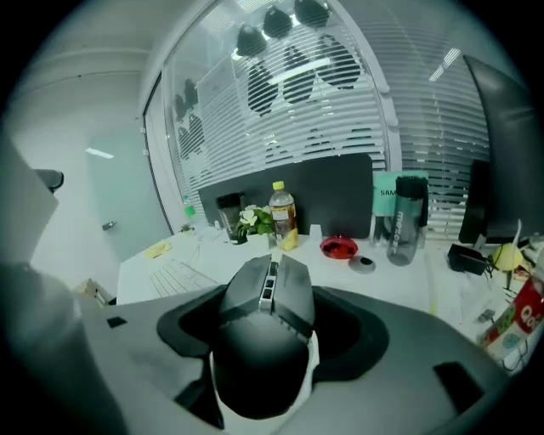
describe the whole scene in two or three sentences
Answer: a wide fisheye camera looks over a white desk holding bottles, a small plant, a red dish-like item and a keyboard, with a dark divider panel along the back. behind it are windows with blinds, and a pale door is off to the left. part of a black and grey device fills the bottom of the view, and a dark screen stands at the right.
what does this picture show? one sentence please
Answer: a fisheye view of a cluttered white office desk, with a dark gripper-like device in the foreground and window blinds behind.
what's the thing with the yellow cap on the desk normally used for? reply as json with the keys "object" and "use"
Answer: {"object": "bottle", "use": "holding a drink"}
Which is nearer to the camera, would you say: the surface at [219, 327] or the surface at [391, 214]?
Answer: the surface at [219, 327]
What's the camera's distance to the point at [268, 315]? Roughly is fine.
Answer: 3 in
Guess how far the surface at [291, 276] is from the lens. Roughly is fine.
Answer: 4 in
